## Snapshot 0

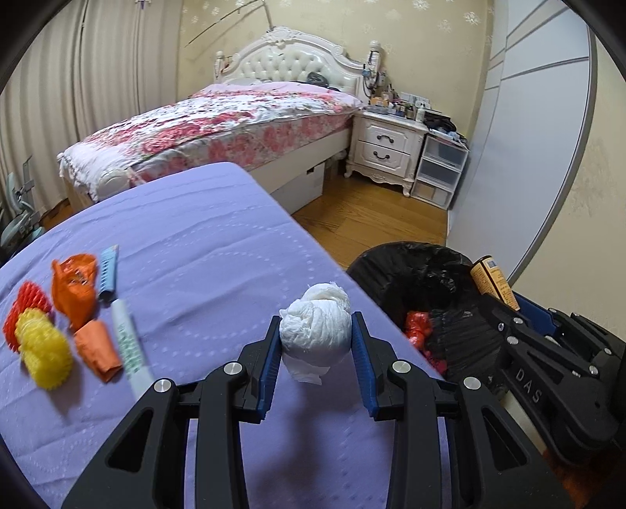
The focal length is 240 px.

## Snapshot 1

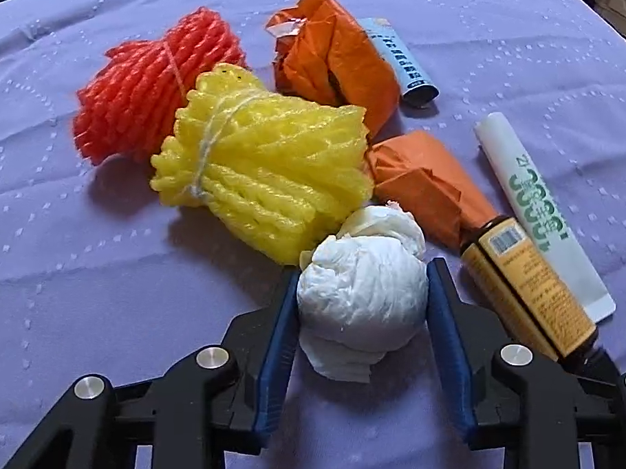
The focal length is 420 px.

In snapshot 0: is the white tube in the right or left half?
Left.

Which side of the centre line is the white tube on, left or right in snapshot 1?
Right.

